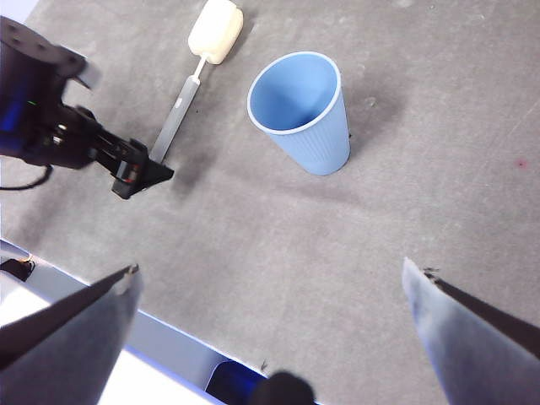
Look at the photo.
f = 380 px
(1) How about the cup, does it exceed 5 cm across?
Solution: Yep
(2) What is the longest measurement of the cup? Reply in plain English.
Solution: Judging from the image, the cup is about 11.3 cm long.
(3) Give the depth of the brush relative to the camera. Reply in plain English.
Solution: The camera sees the brush at a depth of 50.9 cm.
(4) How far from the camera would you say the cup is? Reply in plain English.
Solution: The cup has a depth from the camera of 40.0 cm.
